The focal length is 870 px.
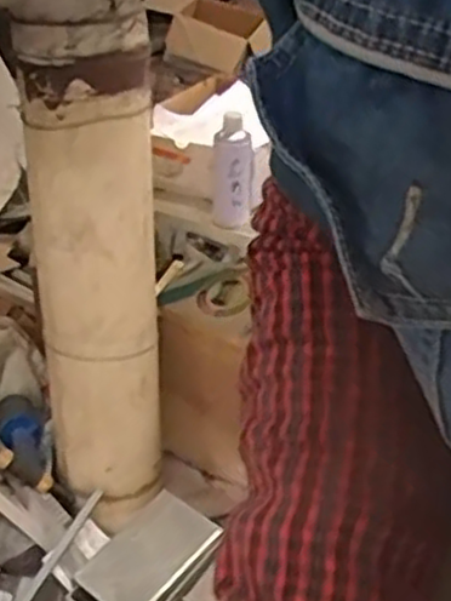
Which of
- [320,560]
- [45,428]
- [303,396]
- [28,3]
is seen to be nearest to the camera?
[320,560]

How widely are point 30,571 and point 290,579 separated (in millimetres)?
1280

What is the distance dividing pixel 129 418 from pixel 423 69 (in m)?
1.340

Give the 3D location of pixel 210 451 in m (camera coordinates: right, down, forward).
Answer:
(-0.032, 0.300, 1.720)

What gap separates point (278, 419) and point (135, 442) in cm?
118.7

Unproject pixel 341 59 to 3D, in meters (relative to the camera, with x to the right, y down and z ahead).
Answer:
(0.031, -0.065, 0.238)

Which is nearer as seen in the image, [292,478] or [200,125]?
[292,478]

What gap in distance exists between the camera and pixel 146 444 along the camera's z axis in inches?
61.86

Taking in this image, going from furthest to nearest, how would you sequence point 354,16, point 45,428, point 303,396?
1. point 45,428
2. point 303,396
3. point 354,16

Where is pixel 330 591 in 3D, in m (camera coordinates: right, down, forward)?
(0.041, 0.115, 0.345)

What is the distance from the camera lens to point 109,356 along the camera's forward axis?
4.696 feet

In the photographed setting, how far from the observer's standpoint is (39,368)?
1777mm

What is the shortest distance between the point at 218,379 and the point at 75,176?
504 millimetres

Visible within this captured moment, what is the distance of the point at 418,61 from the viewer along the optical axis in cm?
22.2

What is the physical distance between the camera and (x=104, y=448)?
1508mm

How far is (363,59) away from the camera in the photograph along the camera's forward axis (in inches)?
9.13

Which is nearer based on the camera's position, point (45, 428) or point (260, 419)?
point (260, 419)

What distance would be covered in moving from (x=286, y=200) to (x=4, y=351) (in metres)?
1.397

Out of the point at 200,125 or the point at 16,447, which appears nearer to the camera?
the point at 16,447

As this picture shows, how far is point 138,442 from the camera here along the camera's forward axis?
5.103 feet

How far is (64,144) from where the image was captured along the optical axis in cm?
129.5

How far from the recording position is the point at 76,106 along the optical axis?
4.115 ft

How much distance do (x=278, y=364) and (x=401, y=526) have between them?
9.1cm
